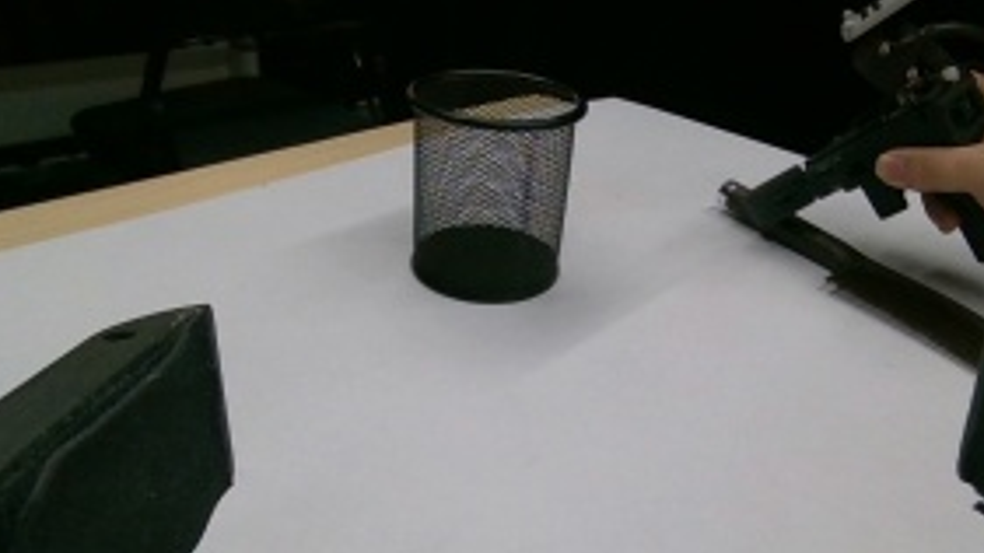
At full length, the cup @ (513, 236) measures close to 12.7 centimetres.
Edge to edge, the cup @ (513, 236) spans 7.6 centimetres.
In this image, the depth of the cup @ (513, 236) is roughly 38.4 centimetres.
